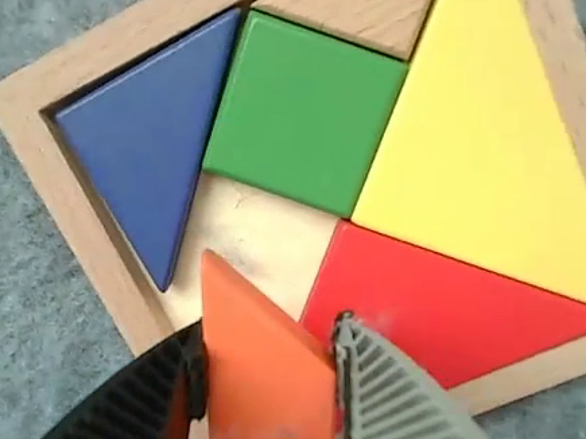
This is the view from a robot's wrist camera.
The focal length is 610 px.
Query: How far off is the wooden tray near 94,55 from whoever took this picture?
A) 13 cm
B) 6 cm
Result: A)
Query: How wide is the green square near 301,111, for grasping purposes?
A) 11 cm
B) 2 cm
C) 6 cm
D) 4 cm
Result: D)
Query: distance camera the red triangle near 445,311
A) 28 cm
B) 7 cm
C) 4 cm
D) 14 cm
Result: D)
